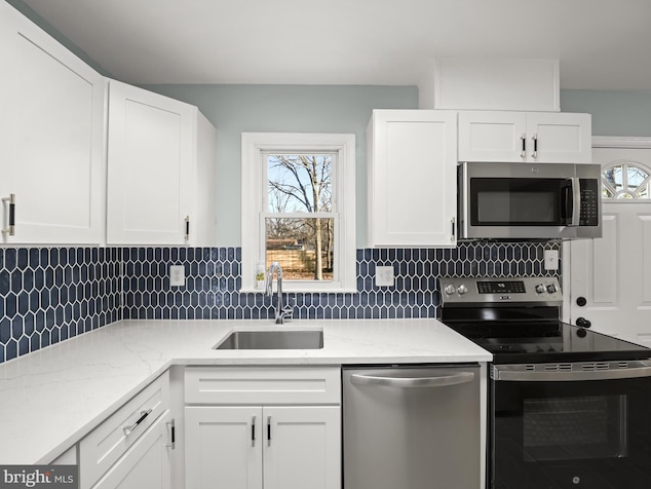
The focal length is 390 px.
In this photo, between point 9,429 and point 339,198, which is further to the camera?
point 339,198

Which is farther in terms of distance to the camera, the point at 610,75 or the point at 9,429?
the point at 610,75

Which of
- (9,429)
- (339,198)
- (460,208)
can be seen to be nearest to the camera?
(9,429)

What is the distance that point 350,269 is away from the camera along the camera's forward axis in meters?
2.44

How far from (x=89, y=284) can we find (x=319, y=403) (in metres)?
1.39

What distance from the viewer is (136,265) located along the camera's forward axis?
7.93ft

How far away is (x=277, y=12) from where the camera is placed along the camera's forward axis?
172 cm

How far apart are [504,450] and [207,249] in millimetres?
1887

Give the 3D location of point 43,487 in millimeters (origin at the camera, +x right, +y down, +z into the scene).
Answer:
(-669, 577, 925)

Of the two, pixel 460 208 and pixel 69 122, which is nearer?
pixel 69 122

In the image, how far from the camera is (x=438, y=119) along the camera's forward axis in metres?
2.09

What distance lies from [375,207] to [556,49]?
1252 mm

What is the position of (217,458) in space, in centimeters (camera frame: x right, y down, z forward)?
(-47, 92, 168)

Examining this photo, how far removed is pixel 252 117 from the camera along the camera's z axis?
2449 millimetres

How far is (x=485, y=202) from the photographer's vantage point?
205 cm

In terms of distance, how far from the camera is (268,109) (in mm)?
2448

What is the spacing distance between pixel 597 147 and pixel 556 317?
3.73ft

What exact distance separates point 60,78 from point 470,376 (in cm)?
199

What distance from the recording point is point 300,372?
170cm

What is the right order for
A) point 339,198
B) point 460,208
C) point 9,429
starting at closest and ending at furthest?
point 9,429 → point 460,208 → point 339,198

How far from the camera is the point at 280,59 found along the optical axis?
2.13 meters

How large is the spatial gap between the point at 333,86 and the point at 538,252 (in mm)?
1674

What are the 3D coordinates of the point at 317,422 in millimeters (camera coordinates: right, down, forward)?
(-33, 775, 1692)
